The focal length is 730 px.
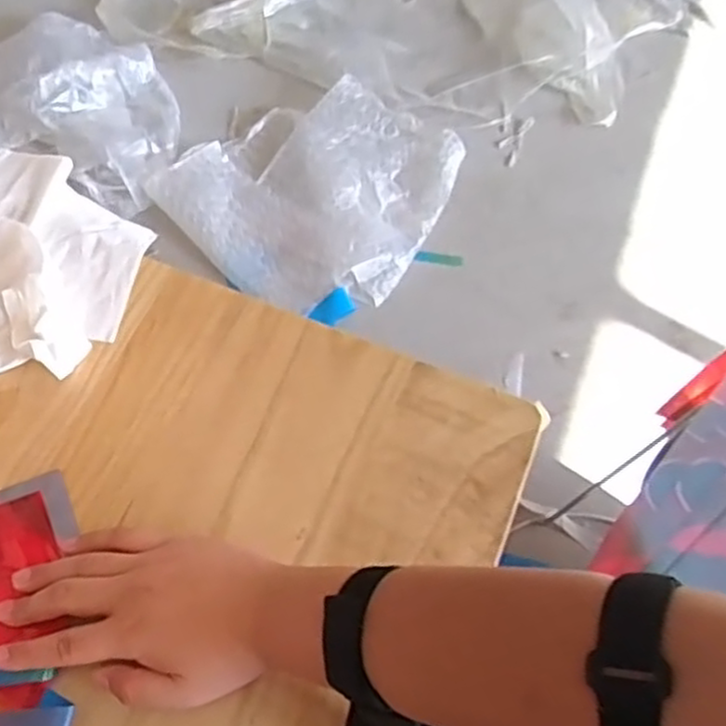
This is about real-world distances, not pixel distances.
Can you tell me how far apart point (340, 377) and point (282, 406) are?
48mm

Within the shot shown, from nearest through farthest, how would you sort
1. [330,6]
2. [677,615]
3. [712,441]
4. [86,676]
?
[677,615]
[86,676]
[712,441]
[330,6]

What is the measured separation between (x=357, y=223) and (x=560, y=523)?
1.836ft

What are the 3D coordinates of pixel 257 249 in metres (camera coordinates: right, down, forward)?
(-0.177, -0.179, 1.196)

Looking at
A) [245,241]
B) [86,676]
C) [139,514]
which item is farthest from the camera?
[245,241]

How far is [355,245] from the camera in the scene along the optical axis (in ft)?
3.82

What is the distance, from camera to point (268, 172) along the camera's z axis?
125.4cm

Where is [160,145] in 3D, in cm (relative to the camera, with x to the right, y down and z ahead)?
(-35.1, -36.6, 124.8)

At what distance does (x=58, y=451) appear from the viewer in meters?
0.48

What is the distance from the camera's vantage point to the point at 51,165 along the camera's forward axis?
0.60 meters

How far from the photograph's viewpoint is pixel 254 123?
1.31 metres

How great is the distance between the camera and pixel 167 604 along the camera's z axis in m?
0.40

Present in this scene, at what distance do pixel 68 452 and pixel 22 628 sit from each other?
12.5 centimetres

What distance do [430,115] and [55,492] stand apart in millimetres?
1033

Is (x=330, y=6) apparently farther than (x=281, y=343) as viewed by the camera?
Yes

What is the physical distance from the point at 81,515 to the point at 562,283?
0.96 meters

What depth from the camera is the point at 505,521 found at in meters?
0.51

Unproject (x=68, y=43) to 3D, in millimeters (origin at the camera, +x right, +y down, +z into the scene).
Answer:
(-511, -546, 1249)

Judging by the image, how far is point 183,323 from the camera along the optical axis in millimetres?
553

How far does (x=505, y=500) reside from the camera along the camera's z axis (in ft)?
1.70

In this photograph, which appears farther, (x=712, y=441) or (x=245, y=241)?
(x=245, y=241)

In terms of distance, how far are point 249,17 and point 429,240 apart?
0.54 m

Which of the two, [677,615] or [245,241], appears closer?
[677,615]
